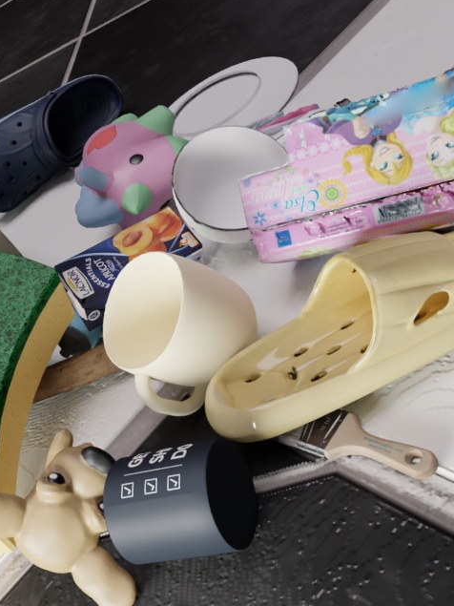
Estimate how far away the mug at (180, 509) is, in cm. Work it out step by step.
Edges: (102, 501), (258, 501)
Actual span ≈ 10.6 cm
Apparent span = 258 − 102 = 156 px
Focal length ≈ 880 px
Depth = focal length × actual span ÷ apparent span = 880 × 10.6 ÷ 156 = 59.8 cm
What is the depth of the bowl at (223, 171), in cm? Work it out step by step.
Edges: (230, 126), (230, 244)
Actual span ≈ 11.1 cm
Apparent span = 244 − 126 = 118 px
Depth = focal length × actual span ÷ apparent span = 880 × 11.1 ÷ 118 = 82.8 cm
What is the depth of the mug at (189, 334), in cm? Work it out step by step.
Edges: (237, 284), (142, 402)
Actual span ≈ 11.8 cm
Apparent span = √((237 − 142)² + (402 − 284)²) = 151 px
Depth = focal length × actual span ÷ apparent span = 880 × 11.8 ÷ 151 = 68.8 cm
